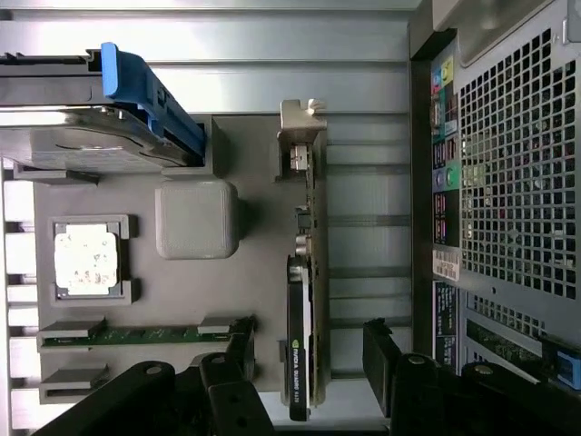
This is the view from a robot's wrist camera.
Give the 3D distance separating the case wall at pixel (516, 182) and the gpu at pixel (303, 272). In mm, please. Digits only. 114
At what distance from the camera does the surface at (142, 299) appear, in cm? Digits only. 26.8
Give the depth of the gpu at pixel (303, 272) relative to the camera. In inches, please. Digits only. 7.7
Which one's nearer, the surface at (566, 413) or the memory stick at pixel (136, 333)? surface at (566, 413)
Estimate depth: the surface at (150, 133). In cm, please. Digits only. 14.9
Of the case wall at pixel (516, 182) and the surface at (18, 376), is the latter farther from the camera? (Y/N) Y
